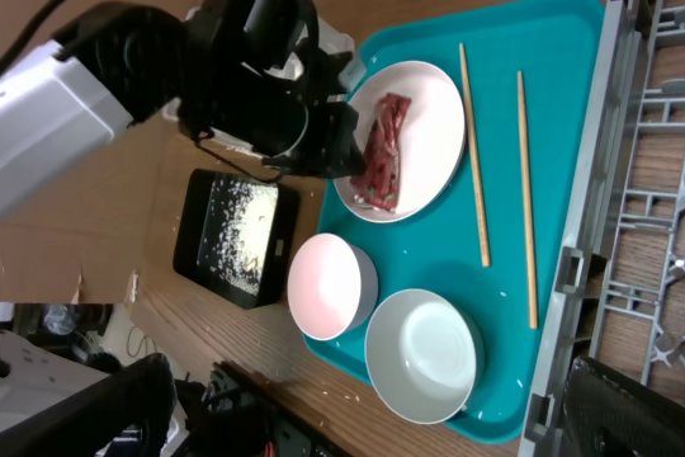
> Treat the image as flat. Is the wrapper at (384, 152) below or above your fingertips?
above
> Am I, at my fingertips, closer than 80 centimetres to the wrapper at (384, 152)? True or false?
true
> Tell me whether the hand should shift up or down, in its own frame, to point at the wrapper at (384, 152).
down
